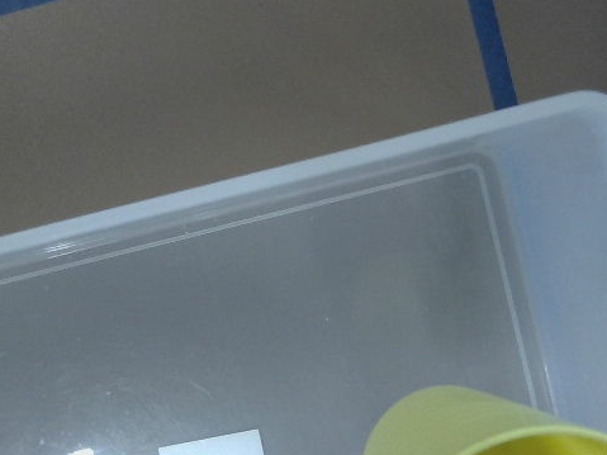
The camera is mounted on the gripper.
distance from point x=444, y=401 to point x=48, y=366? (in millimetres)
approximately 170 millimetres
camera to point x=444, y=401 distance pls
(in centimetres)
approximately 23.6 centimetres
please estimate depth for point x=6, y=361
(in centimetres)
approximately 26.4 centimetres
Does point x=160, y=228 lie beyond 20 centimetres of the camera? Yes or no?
yes
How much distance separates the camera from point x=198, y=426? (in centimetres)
approximately 26.2 centimetres
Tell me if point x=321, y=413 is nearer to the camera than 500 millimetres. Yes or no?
yes
